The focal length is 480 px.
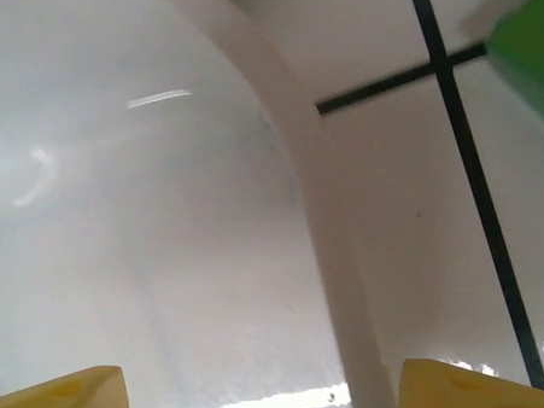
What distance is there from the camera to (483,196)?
0.395 ft

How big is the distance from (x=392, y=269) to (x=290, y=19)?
71 millimetres

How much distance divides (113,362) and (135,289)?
2.7 centimetres

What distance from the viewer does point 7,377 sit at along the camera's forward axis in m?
0.170

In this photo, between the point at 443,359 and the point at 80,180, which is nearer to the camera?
the point at 443,359

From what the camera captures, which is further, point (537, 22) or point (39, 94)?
point (39, 94)

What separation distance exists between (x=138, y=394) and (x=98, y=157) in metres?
0.079

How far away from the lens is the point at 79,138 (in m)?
0.149

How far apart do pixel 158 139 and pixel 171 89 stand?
1.5 centimetres

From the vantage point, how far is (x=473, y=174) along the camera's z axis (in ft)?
0.394

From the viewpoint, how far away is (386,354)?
132mm

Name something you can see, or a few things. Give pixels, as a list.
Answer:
- white tray (313,196)

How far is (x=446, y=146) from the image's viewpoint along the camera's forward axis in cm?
12.1

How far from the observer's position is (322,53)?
0.411 feet

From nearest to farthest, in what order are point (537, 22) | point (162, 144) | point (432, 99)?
point (537, 22)
point (432, 99)
point (162, 144)

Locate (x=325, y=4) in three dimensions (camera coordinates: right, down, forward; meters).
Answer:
(0.014, -0.051, 0.123)

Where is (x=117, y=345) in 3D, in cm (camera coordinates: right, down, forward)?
(-5.1, 4.7, 15.4)

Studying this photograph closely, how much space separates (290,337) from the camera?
13.9 cm
